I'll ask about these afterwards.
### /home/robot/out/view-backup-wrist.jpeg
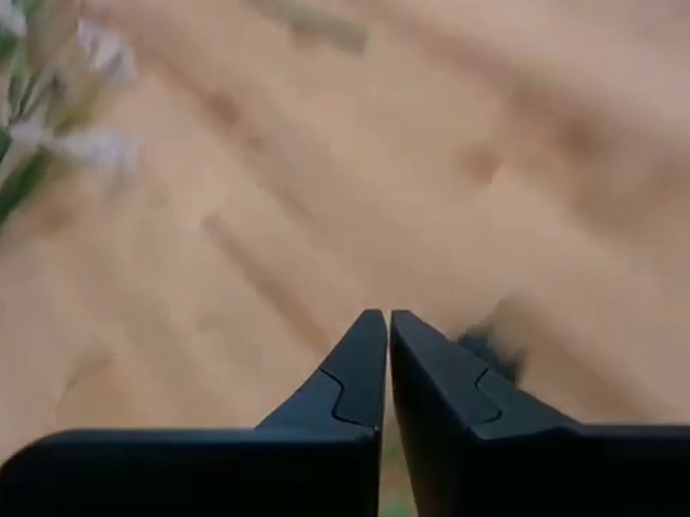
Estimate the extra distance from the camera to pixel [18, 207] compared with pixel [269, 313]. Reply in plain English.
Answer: 7.8 cm behind.
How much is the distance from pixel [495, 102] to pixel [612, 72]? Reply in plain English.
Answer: Looks like 5.6 cm.
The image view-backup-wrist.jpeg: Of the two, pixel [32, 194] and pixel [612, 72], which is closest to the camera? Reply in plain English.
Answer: Pixel [612, 72] is nearer the lens.
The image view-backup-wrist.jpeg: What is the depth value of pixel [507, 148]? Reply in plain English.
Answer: The depth is 23.0 cm.
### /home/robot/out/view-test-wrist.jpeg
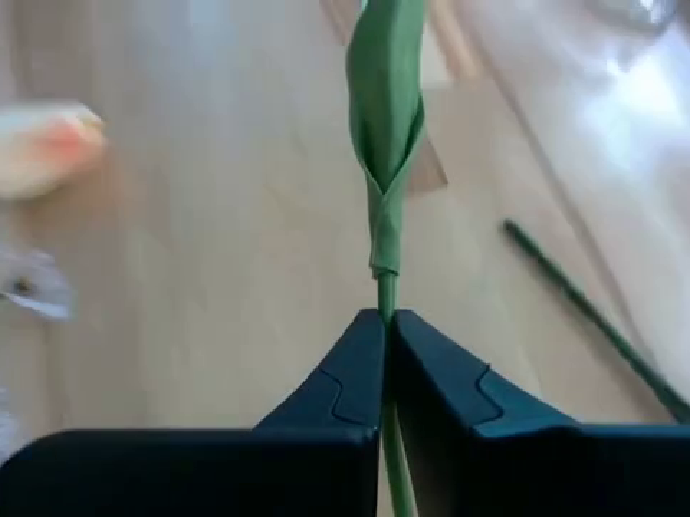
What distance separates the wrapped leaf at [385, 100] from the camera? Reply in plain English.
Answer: That's 10.9 cm.
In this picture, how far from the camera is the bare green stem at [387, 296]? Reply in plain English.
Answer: It's about 10.5 cm away.
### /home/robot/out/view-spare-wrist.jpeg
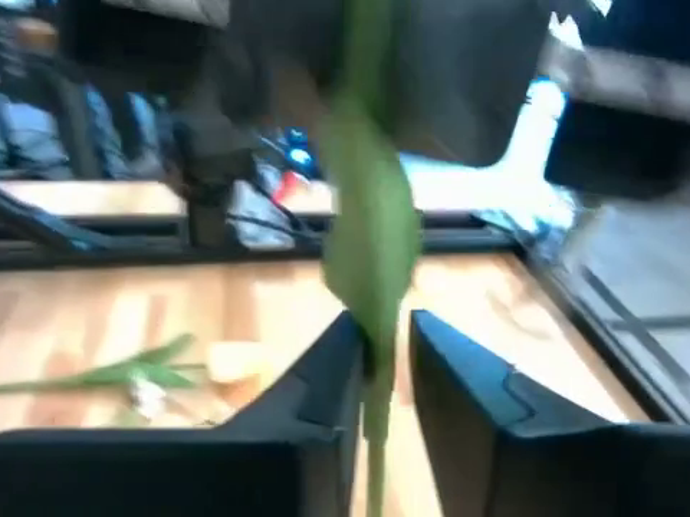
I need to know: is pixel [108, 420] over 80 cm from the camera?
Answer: no
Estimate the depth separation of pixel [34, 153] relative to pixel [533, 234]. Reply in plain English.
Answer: Around 148.0 cm, I think.
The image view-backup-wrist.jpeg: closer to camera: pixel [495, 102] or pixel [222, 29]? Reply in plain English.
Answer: The nearer one is pixel [495, 102].
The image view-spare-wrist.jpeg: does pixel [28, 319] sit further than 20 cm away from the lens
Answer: yes
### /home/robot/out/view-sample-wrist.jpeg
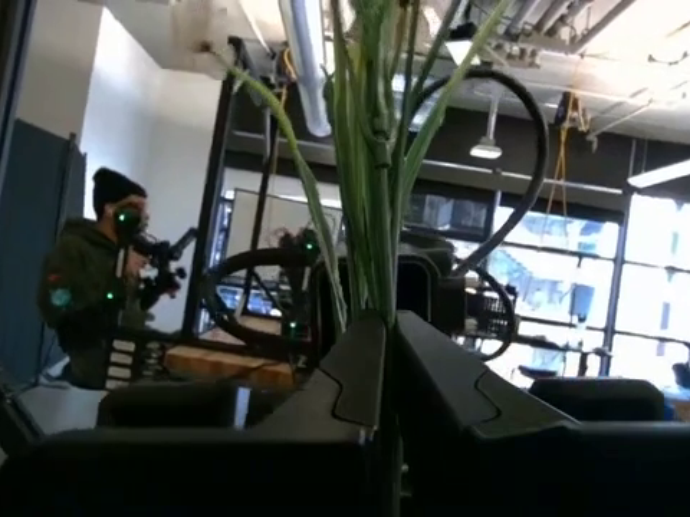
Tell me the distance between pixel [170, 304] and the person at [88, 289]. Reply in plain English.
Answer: Around 29.5 cm, point to point.
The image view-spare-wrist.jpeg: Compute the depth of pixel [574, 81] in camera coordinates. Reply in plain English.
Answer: About 11.8 cm from the camera.
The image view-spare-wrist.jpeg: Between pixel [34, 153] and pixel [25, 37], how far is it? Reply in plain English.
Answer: Looks like 89.9 cm.
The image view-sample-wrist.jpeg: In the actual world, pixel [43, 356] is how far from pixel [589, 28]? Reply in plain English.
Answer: Straight line: 441.7 cm.
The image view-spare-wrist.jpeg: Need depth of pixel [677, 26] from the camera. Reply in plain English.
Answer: Its depth is about 11.9 cm.
